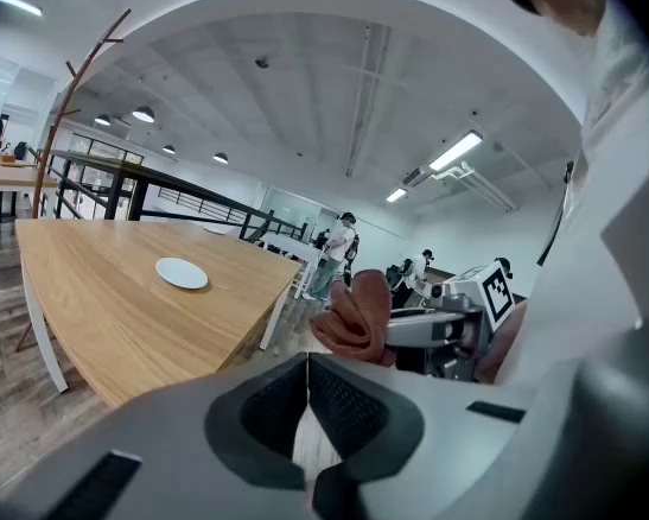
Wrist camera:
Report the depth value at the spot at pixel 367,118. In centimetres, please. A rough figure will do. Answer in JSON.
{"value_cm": 267}

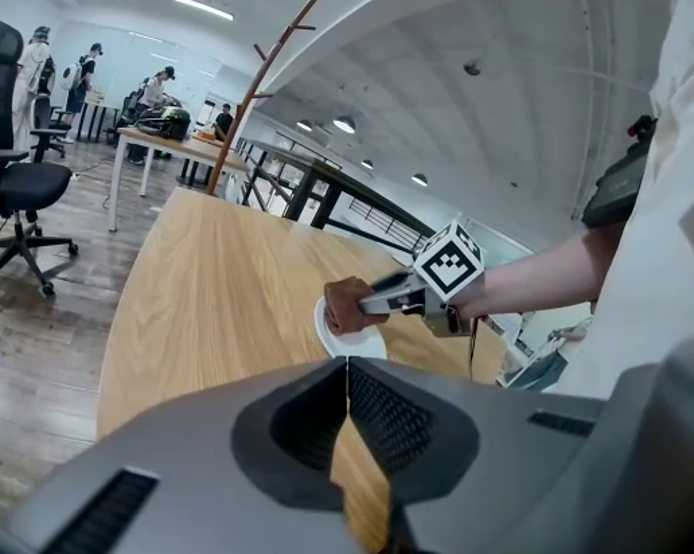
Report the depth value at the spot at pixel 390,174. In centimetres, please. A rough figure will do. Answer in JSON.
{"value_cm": 635}

